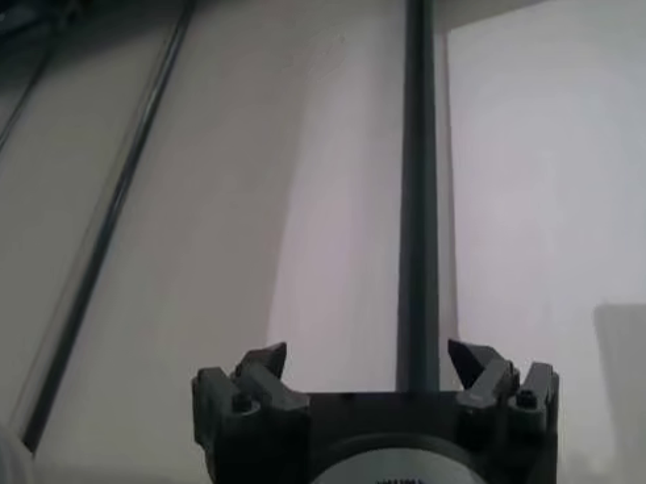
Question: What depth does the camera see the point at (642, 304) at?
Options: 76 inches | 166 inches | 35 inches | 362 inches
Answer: 35 inches

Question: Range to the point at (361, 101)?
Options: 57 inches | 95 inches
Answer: 57 inches

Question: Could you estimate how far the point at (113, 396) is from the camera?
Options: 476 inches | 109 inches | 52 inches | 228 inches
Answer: 52 inches

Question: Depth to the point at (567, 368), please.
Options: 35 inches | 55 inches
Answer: 35 inches

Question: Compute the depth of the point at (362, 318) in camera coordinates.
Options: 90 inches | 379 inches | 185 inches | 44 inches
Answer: 44 inches

